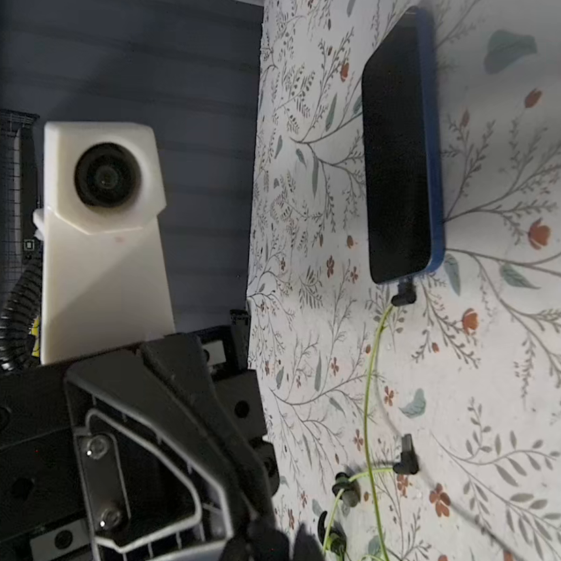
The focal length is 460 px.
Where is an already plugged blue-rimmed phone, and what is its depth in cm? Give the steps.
Location: (402, 148)
Opposite edges: (396, 24), (410, 301)
Span in pixels = √((410 − 396)² + (301 − 24)²) = 277 px
Actual span ≈ 15.8 cm
Depth = focal length × actual span / span in pixels = 460 × 15.8 / 277 = 26.2 cm
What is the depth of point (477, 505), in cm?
21.8
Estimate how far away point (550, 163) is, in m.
0.185
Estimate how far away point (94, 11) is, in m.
0.623
